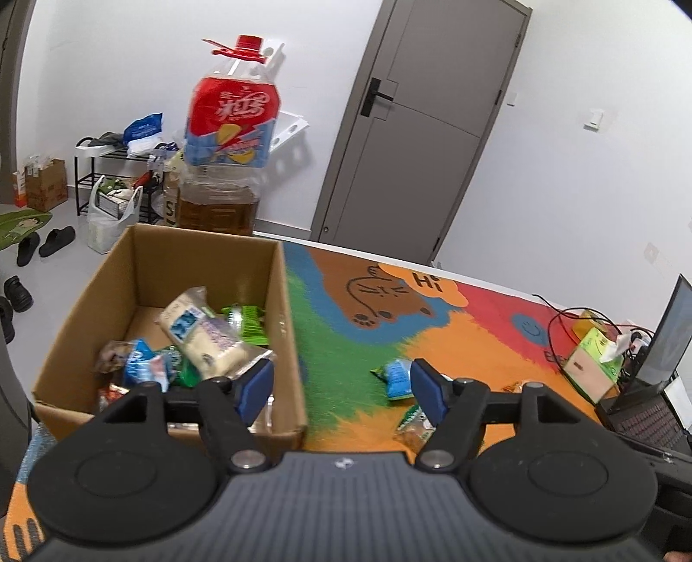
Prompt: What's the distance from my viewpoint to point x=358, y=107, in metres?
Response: 1.576

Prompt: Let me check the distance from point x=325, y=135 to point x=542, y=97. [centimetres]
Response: 121.5

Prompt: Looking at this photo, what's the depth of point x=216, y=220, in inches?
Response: 14.5

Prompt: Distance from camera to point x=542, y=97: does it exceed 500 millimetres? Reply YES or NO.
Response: YES

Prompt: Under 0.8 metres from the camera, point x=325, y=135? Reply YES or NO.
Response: NO

